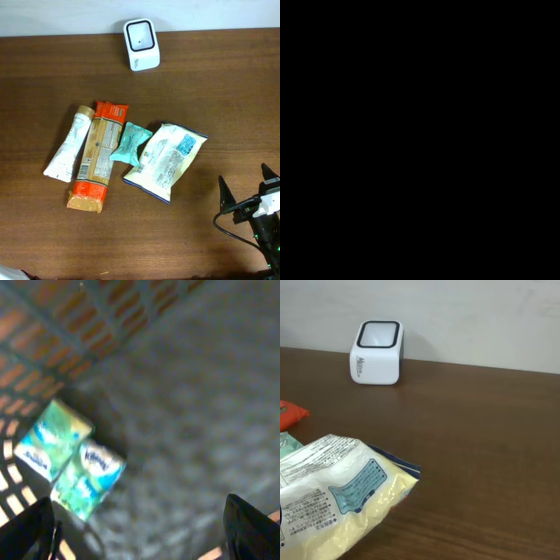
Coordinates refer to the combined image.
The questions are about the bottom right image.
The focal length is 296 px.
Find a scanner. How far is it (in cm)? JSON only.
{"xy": [377, 351], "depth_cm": 53.0}
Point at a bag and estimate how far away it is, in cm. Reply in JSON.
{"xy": [316, 492], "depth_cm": 26.9}
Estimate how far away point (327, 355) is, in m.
0.68
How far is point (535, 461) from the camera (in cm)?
36.9
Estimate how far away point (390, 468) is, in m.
0.28
